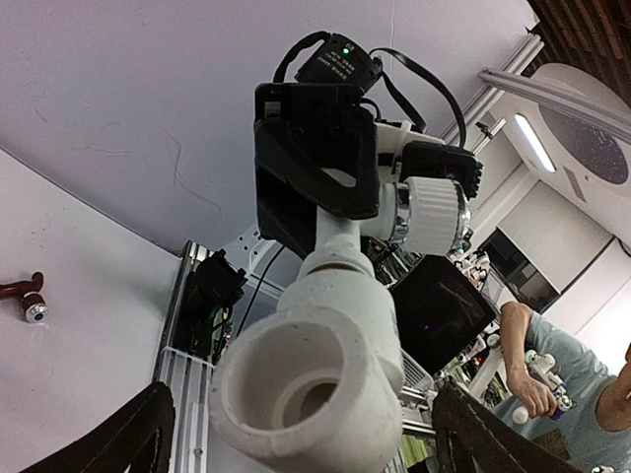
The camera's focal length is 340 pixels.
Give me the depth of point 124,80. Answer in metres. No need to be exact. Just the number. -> 0.53
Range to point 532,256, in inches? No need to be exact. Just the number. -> 167
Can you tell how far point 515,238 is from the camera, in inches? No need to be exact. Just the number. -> 184
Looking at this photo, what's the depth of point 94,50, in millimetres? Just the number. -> 490
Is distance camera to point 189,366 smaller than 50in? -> Yes
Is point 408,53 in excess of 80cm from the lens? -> No
